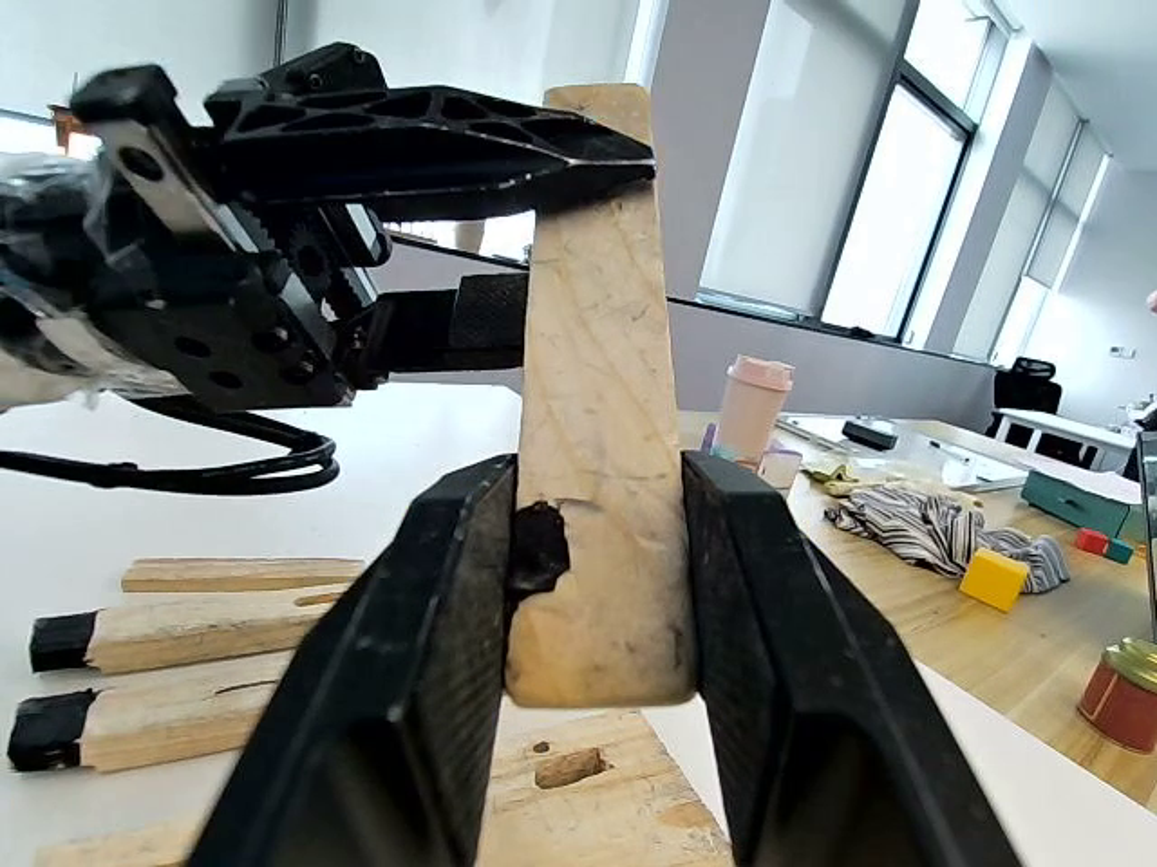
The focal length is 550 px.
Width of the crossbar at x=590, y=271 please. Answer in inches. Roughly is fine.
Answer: 1 in
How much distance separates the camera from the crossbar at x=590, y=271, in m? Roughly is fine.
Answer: 0.12 m
